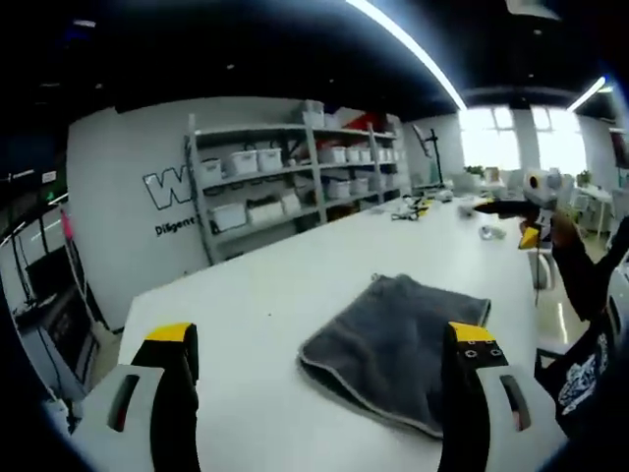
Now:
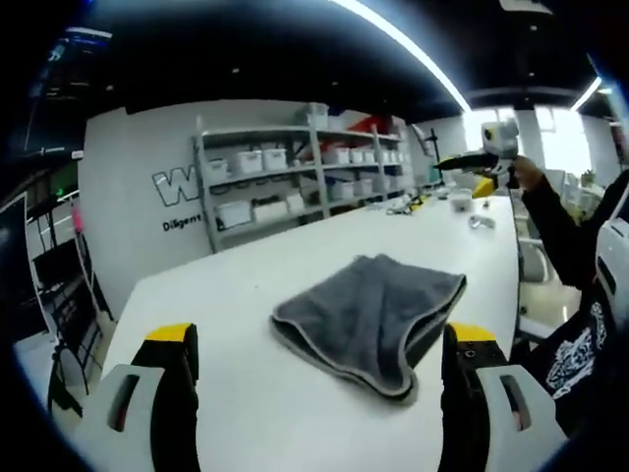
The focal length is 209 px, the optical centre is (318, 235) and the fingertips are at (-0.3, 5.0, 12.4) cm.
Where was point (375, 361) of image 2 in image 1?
[427, 408]
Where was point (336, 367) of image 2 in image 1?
[386, 416]
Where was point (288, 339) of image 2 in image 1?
[324, 386]
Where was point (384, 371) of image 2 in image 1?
[435, 416]
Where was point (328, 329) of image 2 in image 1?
[368, 373]
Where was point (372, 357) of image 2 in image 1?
[423, 404]
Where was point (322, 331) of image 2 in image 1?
[362, 377]
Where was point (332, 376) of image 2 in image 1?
[381, 424]
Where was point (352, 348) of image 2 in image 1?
[399, 395]
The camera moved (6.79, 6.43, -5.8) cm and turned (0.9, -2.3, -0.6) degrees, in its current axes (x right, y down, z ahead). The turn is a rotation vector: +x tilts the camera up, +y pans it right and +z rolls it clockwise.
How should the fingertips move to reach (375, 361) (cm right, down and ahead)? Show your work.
Match in image 1: (427, 408)
Lens distortion: too large to triangulate
Depth ≈ 20.6 cm
Right of the camera ≈ 6.8 cm
Down from the camera ≈ 14.7 cm
From the fingertips = (right, down, depth) - fingertips = (6.8, 14.7, 20.6) - (-0.3, 5.0, 12.4) = (7.1, 9.7, 8.2) cm
Between the fingers? no
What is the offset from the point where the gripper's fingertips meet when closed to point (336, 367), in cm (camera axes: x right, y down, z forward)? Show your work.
Match in image 1: (386, 416)
Lens distortion: too large to triangulate
Depth ≈ 24.4 cm
Right of the camera ≈ 2.5 cm
Down from the camera ≈ 18.0 cm
From the fingertips = (right, down, depth) - fingertips = (2.5, 18.0, 24.4) - (-0.3, 5.0, 12.4) = (2.8, 13.0, 12.0) cm
Between the fingers? no
